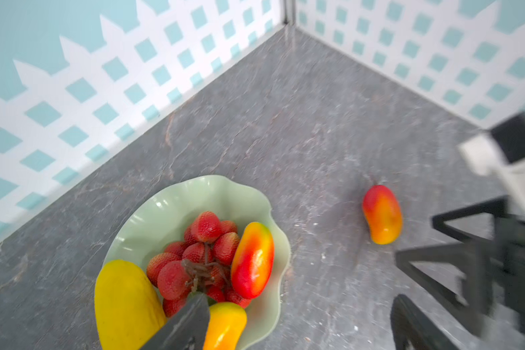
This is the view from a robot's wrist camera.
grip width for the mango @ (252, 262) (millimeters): 44
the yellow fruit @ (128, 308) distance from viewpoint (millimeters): 221
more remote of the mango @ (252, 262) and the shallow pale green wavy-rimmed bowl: shallow pale green wavy-rimmed bowl
